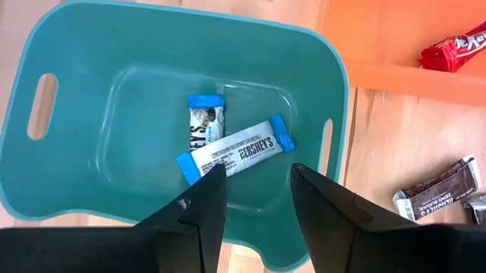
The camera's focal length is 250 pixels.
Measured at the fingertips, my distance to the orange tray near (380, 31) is 0.20 meters.
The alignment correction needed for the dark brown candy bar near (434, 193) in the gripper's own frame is 0.14 meters to the right and 0.06 meters down.
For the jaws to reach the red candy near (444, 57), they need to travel 0.15 meters to the right, 0.05 meters up and 0.11 meters forward.
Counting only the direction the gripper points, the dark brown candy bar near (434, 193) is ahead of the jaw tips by 0.07 meters.
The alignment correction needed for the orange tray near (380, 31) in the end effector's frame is 0.12 meters to the right and 0.07 meters up.
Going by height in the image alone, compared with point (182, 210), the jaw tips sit higher.
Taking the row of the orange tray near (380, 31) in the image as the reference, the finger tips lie below it.
